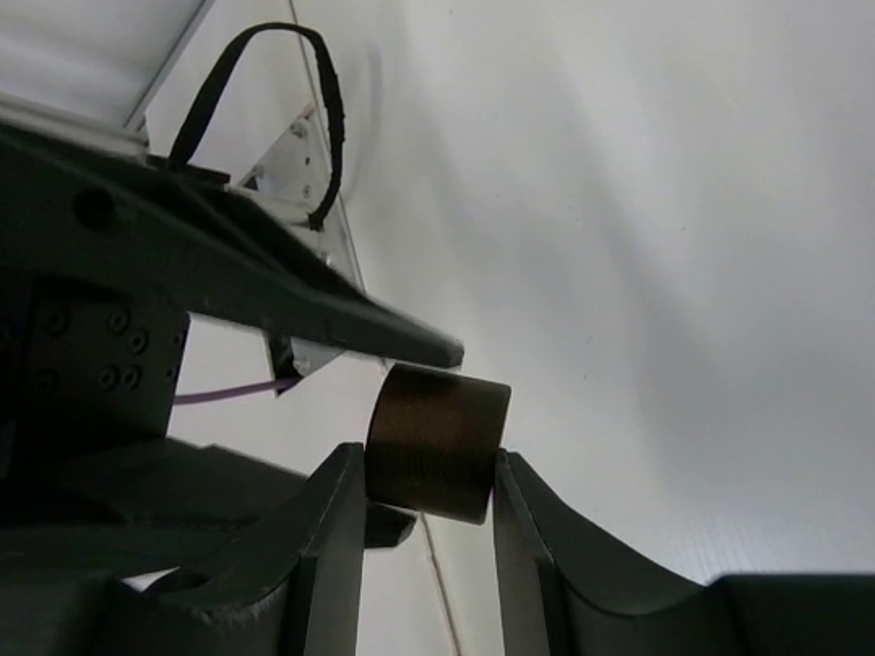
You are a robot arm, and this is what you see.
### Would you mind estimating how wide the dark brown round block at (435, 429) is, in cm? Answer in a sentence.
The span of the dark brown round block at (435, 429) from edge to edge is 3 centimeters.

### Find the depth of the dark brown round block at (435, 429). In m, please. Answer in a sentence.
The dark brown round block at (435, 429) appears at a camera distance of 0.15 meters.

